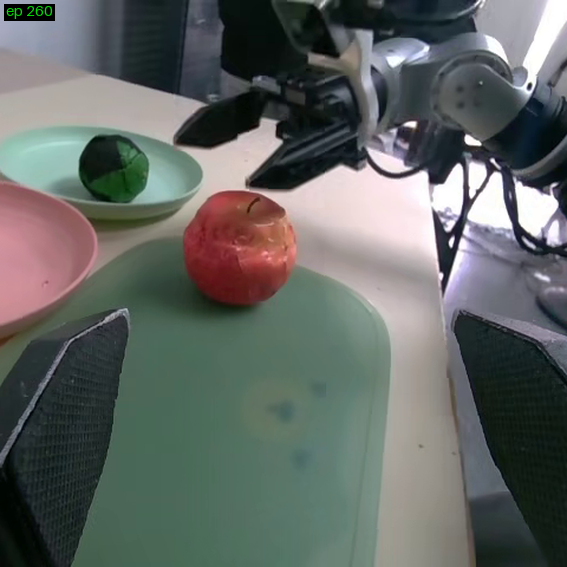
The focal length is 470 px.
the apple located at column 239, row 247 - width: 7.3 centimeters.
